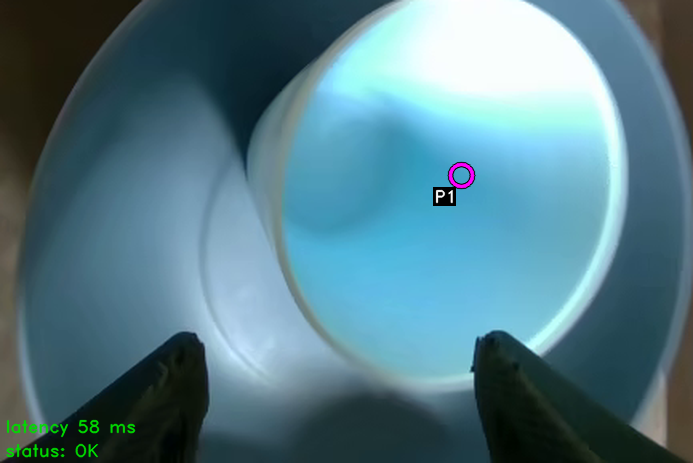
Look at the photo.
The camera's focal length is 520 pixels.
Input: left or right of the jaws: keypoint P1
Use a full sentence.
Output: From the hand's current position, keypoint P1 is to the right.
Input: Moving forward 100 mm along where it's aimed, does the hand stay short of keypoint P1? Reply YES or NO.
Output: NO
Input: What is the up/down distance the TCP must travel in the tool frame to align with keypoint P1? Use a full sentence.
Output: The gripper's vertical error to keypoint P1, expressed in its own frame, is 7 mm up.
